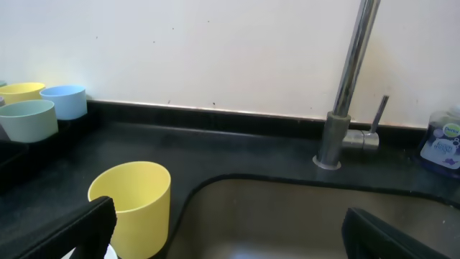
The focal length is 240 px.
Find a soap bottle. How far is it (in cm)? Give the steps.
Position in the image: (438, 151)
Edge pixels: (438, 111), (438, 172)
Apparent size = 172 − 111 = 61 px
Real size ≈ 10.2 cm
Depth = focal length × real size ÷ apparent size = 240 × 10.2 ÷ 61 = 40.1 cm
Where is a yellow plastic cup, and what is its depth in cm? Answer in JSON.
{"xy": [134, 183], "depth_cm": 25.9}
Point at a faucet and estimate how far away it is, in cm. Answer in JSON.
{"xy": [341, 137], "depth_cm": 37.0}
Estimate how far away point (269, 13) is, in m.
0.424
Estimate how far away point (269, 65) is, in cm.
46.1
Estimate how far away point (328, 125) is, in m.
0.374
